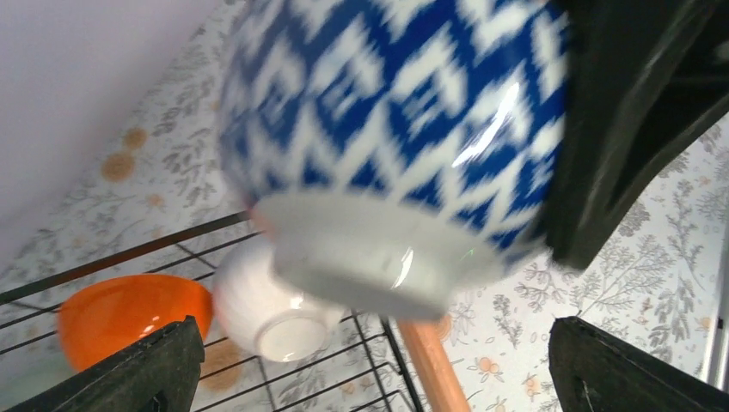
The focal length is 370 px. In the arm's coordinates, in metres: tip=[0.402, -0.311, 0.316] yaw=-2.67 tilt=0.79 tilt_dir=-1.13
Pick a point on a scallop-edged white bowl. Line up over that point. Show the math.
Scallop-edged white bowl: pixel (277, 321)
Spot straight below the gripper: (368, 342)
Error right in the image ≈ -0.067 m
Error up in the image ≈ 0.015 m
Image right, in the arm's axes = (cos(yaw), sin(yaw)) = (cos(-2.67), sin(-2.67)) = (-0.891, -0.454)
Image up, in the arm's axes = (-sin(yaw), cos(yaw)) = (0.454, -0.891)
Move = error right × image right + error up × image up = -0.067 × (-0.891, -0.454) + 0.015 × (0.454, -0.891) = (0.067, 0.017) m
Goal = tip + move = (0.402, -0.311) + (0.067, 0.017) = (0.469, -0.294) m
Distance to move = √(0.067² + 0.017²) = 0.069 m
Lined up before moving (within 0.02 m)? 0.069 ≥ 0.02, so no
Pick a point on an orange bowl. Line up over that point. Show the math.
Orange bowl: pixel (125, 306)
Spot straight below the gripper: (368, 342)
Error right in the image ≈ -0.184 m
Error up in the image ≈ 0.027 m
Image right, in the arm's axes = (cos(yaw), sin(yaw)) = (cos(-2.67), sin(-2.67)) = (-0.891, -0.454)
Image up, in the arm's axes = (-sin(yaw), cos(yaw)) = (0.454, -0.891)
Move = error right × image right + error up × image up = -0.184 × (-0.891, -0.454) + 0.027 × (0.454, -0.891) = (0.176, 0.059) m
Goal = tip + move = (0.402, -0.311) + (0.176, 0.059) = (0.578, -0.252) m
Distance to move = √(0.176² + 0.059²) = 0.186 m
Lined up before moving (within 0.02 m)? 0.186 ≥ 0.02, so no
